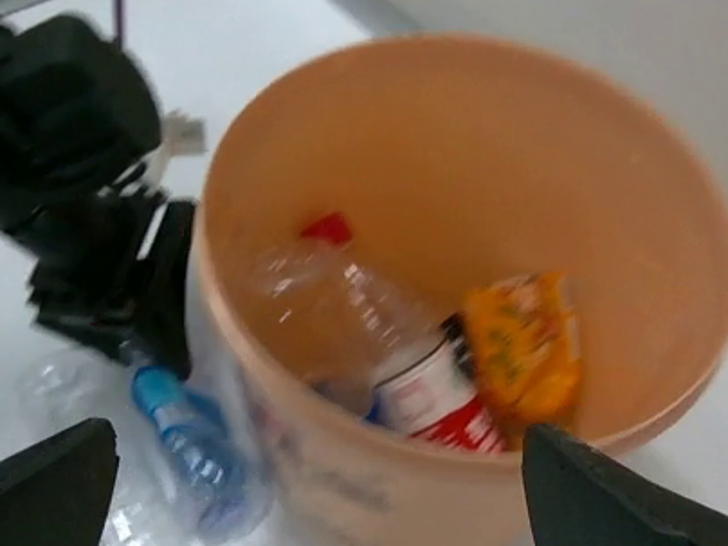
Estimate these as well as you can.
* **fingers to the bin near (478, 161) forward along the gripper's pointing direction:** 27 centimetres
* **lateral correction for the bin:** right
